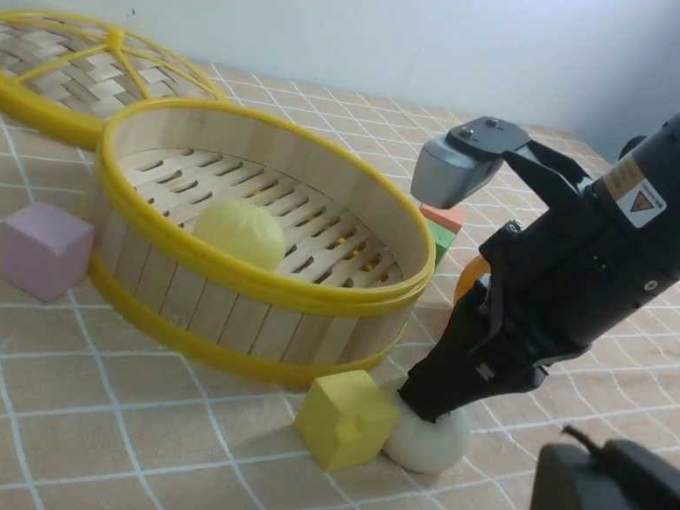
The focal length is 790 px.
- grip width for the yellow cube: 4.8cm
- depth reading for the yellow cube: 38.9cm
